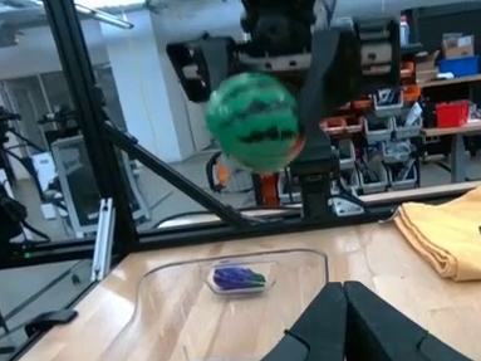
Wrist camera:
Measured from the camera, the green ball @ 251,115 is 0.24 metres away.
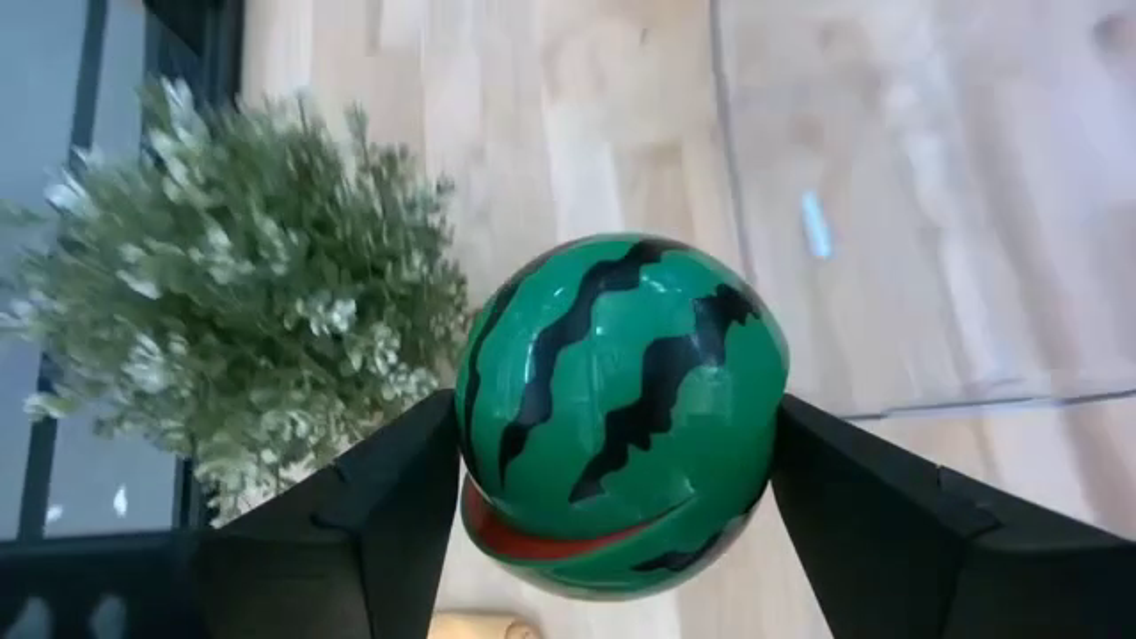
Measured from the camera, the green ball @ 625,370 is 0.09 metres away.
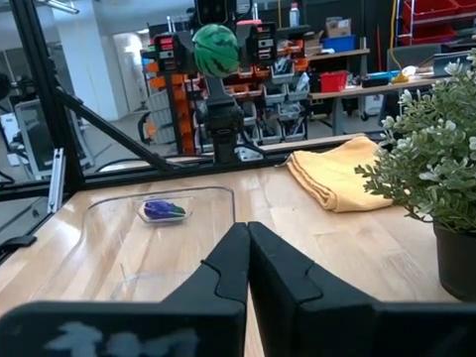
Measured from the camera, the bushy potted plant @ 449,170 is 0.23 metres away.
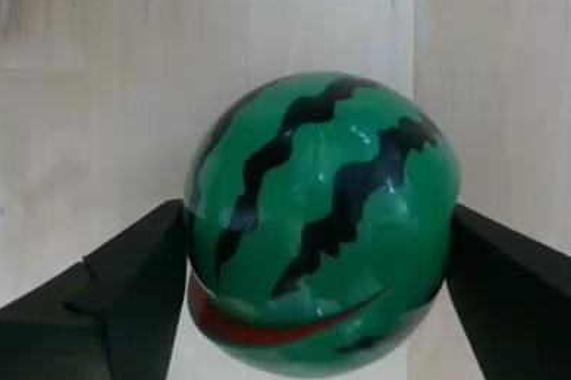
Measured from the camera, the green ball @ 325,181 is 0.09 metres away.
